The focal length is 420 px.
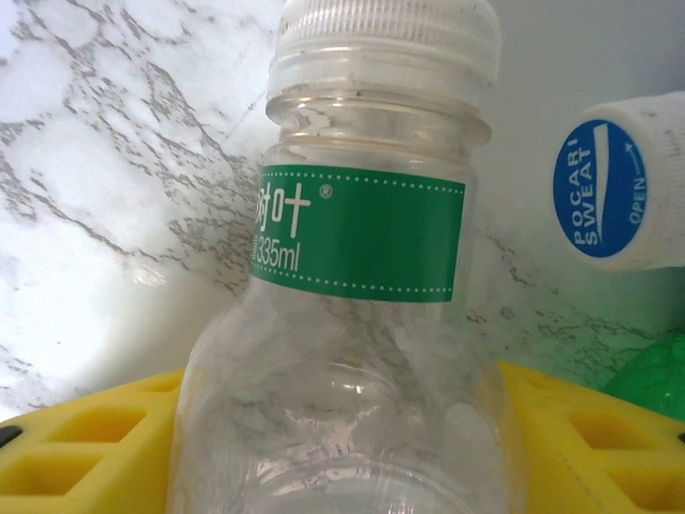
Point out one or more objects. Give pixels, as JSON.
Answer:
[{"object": "clear bottle", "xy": [359, 230]}, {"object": "Pocari Sweat bottle", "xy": [625, 187]}]

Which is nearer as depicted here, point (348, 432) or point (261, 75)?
point (348, 432)

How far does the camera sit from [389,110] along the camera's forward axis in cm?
7.4

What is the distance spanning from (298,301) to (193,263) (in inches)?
1.55

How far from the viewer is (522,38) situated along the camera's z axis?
0.322 ft

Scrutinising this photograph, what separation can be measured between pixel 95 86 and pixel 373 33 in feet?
0.207

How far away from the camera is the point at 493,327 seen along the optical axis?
0.371 feet

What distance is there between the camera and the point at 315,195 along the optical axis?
73 millimetres

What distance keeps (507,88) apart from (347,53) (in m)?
0.049

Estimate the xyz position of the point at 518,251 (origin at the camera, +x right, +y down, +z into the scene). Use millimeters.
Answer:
(46, -1, 109)

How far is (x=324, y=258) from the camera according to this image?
0.072 meters

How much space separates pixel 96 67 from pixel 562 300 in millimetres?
128

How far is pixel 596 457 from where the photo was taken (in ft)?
0.189

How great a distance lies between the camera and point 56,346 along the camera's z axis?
0.337ft

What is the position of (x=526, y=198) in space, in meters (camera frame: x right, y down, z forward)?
(0.047, -0.014, 0.107)

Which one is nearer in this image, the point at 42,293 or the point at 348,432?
the point at 348,432

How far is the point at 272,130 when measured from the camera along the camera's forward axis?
97 millimetres

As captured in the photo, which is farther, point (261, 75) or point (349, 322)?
point (261, 75)
